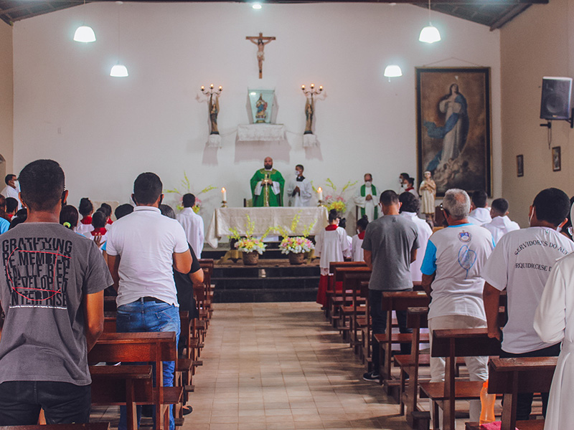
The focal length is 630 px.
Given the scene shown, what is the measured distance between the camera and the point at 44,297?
7.16 feet

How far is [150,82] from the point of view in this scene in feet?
48.7

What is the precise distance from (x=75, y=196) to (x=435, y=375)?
12.2 m

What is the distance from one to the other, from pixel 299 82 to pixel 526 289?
497 inches

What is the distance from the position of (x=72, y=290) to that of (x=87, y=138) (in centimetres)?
1322

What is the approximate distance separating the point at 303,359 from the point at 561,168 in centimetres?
797

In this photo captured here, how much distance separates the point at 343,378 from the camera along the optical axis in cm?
558

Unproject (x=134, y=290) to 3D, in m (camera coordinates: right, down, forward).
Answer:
(-0.85, 0.42, 3.50)

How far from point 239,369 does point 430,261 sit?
2684 mm

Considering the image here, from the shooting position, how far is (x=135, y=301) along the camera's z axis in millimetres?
3506

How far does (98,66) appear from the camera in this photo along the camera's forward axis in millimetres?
14708

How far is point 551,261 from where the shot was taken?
2978 millimetres

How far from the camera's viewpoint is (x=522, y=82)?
1385 centimetres

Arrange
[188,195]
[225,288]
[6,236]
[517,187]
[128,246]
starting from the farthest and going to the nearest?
[517,187] > [225,288] > [188,195] > [128,246] > [6,236]

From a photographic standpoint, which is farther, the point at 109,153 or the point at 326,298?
the point at 109,153

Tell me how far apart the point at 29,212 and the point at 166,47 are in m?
13.3

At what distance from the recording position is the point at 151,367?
2.85 meters

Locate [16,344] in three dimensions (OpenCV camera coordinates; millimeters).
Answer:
(-927, 444, 2163)

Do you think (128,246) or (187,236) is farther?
(187,236)

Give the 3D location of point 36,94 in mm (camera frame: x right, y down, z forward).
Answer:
(-5785, -2789, 14536)

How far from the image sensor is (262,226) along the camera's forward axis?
12975mm

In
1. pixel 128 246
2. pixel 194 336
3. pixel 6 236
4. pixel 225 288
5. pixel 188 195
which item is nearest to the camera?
pixel 6 236

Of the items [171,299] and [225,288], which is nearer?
[171,299]
